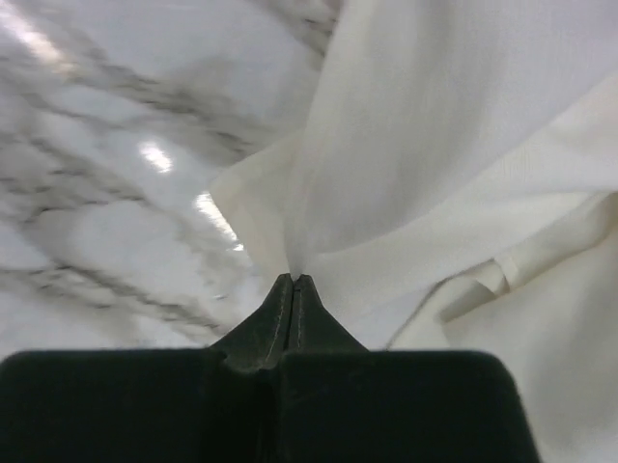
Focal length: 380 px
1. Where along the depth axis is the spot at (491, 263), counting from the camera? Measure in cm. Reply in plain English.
The z-distance from the camera to the spot at (491, 263) is 19.6 centimeters.
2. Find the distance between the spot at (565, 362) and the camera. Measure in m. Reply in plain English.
The estimated depth of the spot at (565, 362) from the camera is 0.181 meters.
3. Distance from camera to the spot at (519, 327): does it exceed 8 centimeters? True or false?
True
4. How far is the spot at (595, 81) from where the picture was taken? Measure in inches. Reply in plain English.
In this image, the depth of the spot at (595, 81) is roughly 6.2 inches.
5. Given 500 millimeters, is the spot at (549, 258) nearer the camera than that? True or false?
True
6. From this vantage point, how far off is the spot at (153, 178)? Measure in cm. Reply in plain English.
The z-distance from the camera to the spot at (153, 178) is 15.4 centimeters.
